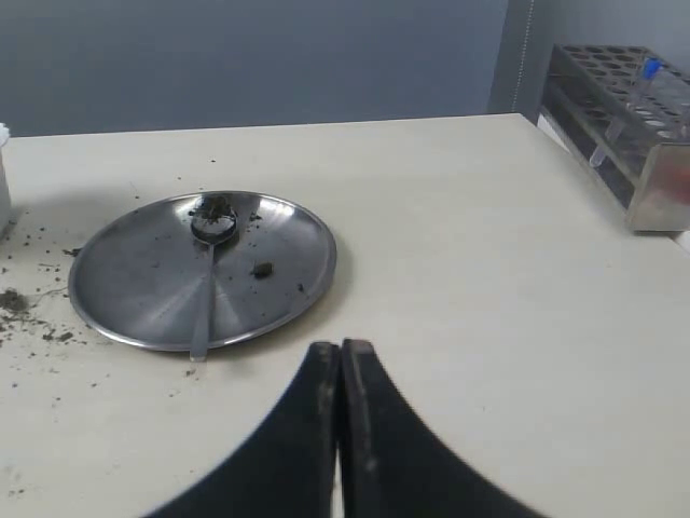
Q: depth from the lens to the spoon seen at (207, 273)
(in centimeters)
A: Roughly 42.4cm.
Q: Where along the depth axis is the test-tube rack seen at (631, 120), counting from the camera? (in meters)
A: Roughly 0.479m.
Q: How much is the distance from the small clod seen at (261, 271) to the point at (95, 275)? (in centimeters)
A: Roughly 12.6cm.
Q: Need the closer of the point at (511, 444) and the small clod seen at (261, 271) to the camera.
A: The point at (511, 444).
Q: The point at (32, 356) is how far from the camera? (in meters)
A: Roughly 0.361m.
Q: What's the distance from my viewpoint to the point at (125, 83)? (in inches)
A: Roughly 33.3in.
